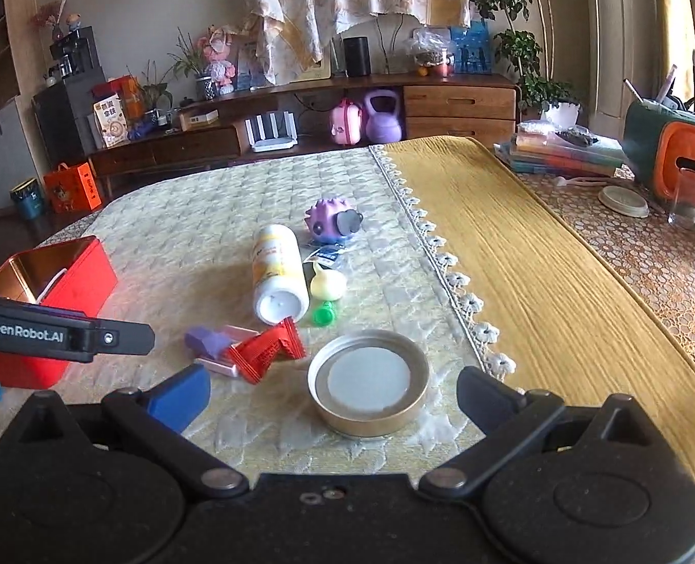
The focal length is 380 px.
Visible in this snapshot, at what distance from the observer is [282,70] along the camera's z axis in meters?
1.75

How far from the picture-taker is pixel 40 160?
83.59 inches

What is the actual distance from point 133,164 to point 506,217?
7.351 feet

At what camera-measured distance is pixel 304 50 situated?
5.421 ft

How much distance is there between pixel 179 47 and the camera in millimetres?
1801

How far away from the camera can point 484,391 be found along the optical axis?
102 mm

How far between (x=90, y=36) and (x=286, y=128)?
168.5 centimetres

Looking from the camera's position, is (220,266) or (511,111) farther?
(511,111)

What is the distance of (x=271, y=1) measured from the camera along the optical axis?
1.47 meters

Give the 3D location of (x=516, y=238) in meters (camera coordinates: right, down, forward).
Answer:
(0.184, -0.047, 0.388)

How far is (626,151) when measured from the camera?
0.48 metres

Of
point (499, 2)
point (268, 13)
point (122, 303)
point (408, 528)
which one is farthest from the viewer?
point (268, 13)

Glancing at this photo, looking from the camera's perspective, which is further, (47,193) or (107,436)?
(47,193)

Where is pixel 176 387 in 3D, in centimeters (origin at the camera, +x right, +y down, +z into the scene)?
(-4.9, 3.0, 9.9)

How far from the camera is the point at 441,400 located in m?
0.24

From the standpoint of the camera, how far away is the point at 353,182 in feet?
1.80

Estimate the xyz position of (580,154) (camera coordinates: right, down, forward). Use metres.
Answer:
(0.365, -0.198, 0.492)

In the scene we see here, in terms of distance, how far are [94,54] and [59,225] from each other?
48.03 inches

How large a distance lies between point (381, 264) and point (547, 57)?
5.477 ft

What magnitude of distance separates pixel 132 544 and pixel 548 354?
0.933ft

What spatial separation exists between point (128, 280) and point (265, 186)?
26.6cm

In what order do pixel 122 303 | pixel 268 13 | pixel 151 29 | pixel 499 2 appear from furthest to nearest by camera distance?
pixel 151 29 → pixel 268 13 → pixel 499 2 → pixel 122 303

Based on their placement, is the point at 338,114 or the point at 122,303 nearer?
the point at 122,303
